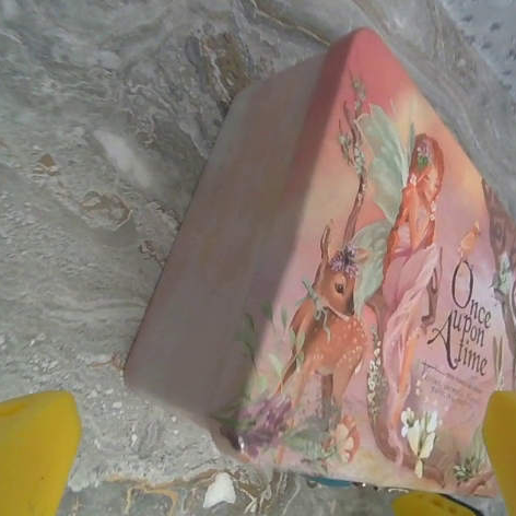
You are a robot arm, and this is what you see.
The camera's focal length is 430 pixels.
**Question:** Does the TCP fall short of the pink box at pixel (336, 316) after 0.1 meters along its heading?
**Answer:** No

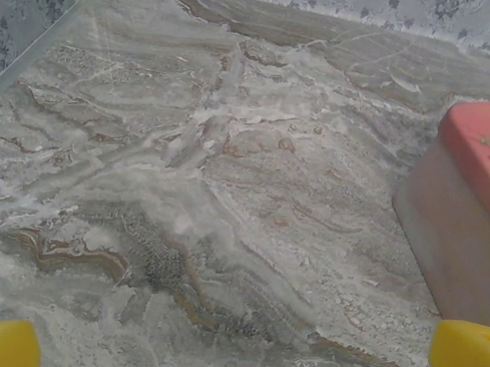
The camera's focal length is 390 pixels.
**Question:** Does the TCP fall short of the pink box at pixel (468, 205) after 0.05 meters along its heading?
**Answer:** Yes

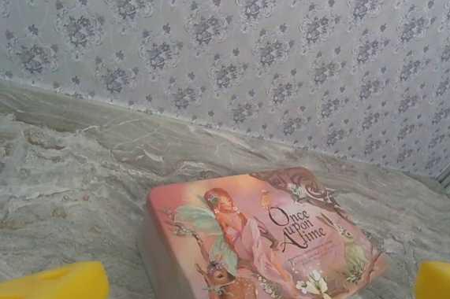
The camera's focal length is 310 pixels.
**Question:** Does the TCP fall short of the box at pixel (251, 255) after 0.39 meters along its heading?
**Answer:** No

